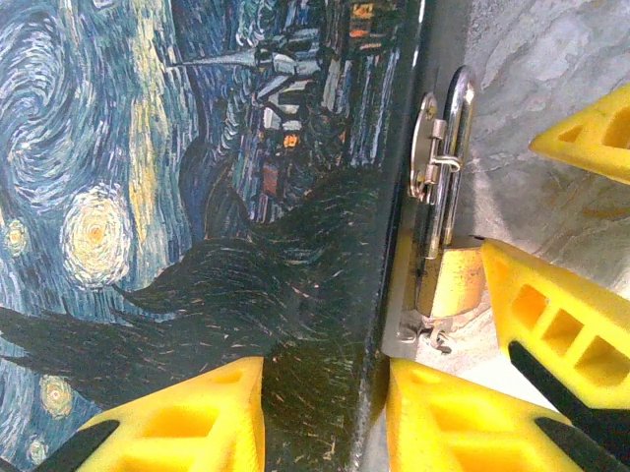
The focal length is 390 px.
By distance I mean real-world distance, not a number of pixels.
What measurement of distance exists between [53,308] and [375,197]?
0.359 feet

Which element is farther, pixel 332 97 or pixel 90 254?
pixel 90 254

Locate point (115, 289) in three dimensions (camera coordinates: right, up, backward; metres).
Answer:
(-0.056, -0.015, -0.110)

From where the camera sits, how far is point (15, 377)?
0.134 m

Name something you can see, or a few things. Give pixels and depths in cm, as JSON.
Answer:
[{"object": "painted box", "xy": [148, 197], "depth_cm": 10.3}]

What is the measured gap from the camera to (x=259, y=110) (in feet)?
0.282

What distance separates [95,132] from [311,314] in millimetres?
82

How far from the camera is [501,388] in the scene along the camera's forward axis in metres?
0.145

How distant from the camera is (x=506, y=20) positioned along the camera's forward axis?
146 mm

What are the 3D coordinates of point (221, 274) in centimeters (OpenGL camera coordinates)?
(-2.2, -0.9, -9.4)

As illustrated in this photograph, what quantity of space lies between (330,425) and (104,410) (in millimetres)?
76

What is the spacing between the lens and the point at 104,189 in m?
0.110

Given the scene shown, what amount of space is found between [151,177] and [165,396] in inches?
2.27

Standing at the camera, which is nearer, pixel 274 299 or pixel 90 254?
pixel 274 299

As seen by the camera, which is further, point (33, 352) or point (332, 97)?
point (33, 352)

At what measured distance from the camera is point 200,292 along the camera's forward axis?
97 mm

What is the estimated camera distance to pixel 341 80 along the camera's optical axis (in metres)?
0.076

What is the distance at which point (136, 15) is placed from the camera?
10.2 centimetres
